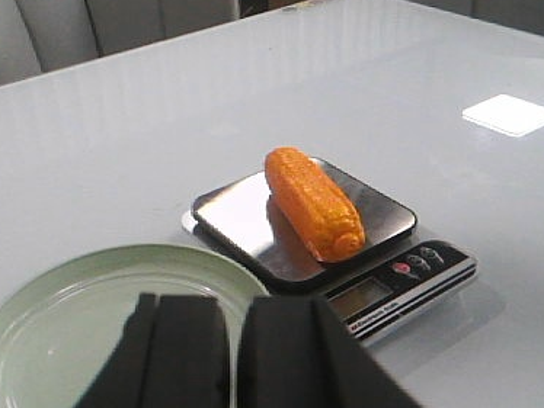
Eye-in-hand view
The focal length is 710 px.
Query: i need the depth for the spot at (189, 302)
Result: Approximately 0.108 meters.
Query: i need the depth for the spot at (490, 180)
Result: Approximately 0.671 meters.
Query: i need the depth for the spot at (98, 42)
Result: Approximately 1.269 meters.
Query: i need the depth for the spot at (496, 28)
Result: Approximately 1.018 meters.
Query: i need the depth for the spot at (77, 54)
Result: Approximately 1.241 meters.
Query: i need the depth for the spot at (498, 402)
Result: Approximately 0.452 meters.
